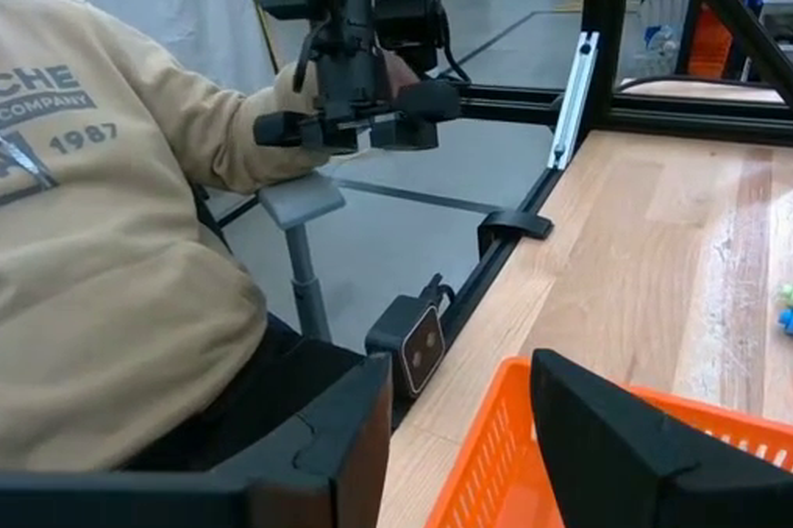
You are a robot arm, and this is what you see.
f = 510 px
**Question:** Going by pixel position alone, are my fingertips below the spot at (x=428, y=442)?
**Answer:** no

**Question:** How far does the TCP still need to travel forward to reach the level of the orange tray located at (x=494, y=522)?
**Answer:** about 9.4 centimeters

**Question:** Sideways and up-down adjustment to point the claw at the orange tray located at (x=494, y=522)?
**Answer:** 3.1 centimeters right, 14.0 centimeters down

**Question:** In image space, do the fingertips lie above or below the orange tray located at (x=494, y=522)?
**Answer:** above

